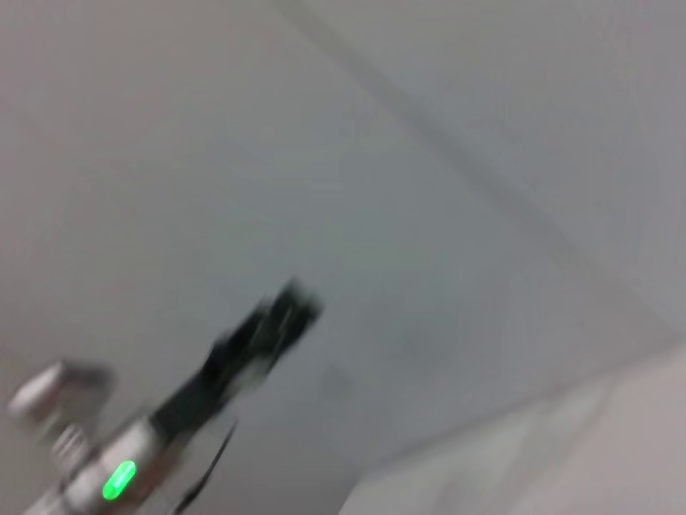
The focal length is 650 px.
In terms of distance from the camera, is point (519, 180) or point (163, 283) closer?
point (519, 180)

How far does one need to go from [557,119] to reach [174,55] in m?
0.314

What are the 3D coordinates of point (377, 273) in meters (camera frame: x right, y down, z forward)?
(0.026, 0.013, 0.619)

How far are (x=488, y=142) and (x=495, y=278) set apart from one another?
0.132 metres

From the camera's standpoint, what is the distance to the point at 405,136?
1.708 feet

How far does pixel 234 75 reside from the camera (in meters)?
0.539

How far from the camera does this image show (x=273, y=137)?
1.852 feet

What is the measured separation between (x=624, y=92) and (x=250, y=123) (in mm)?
297

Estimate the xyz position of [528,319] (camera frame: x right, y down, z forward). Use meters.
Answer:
(0.159, 0.054, 0.579)

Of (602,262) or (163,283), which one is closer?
(602,262)

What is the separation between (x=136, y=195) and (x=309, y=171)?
20.0cm

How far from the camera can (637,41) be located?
0.412 m

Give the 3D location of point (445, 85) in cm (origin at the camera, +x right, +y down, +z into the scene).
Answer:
(7.0, -12.9, 48.3)

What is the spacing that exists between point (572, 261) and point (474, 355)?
158 millimetres

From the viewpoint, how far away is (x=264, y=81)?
1.748 feet

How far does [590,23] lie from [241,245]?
0.379 metres

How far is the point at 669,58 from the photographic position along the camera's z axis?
41.0 cm

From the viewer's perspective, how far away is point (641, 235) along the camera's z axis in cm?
48.3

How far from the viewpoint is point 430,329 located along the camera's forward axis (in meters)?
0.641

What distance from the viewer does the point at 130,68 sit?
568 millimetres

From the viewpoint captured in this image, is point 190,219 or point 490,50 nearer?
point 490,50
